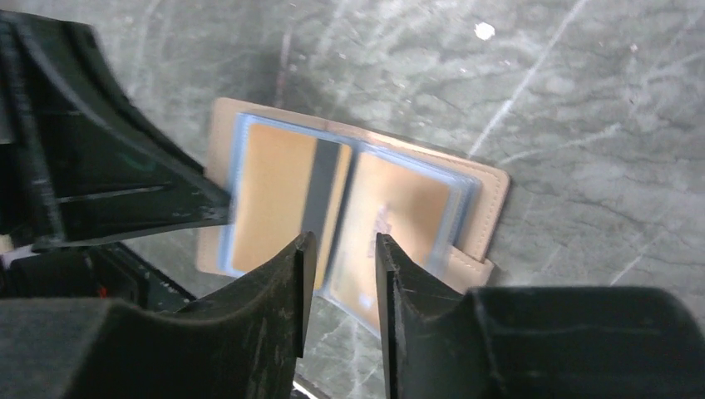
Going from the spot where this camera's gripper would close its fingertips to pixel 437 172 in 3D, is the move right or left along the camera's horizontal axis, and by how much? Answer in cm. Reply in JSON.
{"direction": "right", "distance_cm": 4.2}

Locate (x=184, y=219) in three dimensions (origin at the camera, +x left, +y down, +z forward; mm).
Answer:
(93, 12, 191)

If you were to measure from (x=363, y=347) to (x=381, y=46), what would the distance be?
0.167 m

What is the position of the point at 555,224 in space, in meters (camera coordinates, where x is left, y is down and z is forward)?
(-0.082, 0.011, 0.150)

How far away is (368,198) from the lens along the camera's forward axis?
18.9cm

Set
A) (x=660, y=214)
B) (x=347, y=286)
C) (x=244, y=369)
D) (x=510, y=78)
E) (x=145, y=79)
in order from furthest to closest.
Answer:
(x=145, y=79) > (x=347, y=286) > (x=510, y=78) > (x=660, y=214) > (x=244, y=369)

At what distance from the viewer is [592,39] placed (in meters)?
0.136

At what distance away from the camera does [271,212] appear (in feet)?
0.644

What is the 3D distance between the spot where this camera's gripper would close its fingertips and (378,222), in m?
0.041

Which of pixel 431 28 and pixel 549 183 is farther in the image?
pixel 431 28

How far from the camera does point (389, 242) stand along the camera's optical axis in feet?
0.432

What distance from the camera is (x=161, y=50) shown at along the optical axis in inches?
11.42

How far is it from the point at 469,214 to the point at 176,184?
0.147m

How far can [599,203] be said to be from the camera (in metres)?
0.141

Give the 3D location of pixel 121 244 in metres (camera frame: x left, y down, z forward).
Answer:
(0.244, 0.048, 0.367)

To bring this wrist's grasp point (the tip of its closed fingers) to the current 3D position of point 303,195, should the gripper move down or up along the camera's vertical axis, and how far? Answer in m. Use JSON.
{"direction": "up", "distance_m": 0.020}

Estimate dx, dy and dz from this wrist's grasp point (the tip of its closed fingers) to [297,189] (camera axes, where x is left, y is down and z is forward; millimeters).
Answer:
(27, -23, 44)

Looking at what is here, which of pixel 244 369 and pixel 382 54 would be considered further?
pixel 382 54

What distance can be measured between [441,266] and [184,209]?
136 mm

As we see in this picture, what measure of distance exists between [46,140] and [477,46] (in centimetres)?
19.2

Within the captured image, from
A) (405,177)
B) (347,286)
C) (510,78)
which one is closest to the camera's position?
(510,78)

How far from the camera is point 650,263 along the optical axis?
0.439 feet

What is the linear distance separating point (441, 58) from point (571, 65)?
0.054 m

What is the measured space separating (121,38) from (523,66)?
34.3cm

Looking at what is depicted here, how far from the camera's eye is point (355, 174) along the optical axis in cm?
19.1

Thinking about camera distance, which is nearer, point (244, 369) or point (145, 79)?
point (244, 369)

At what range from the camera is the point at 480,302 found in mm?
38
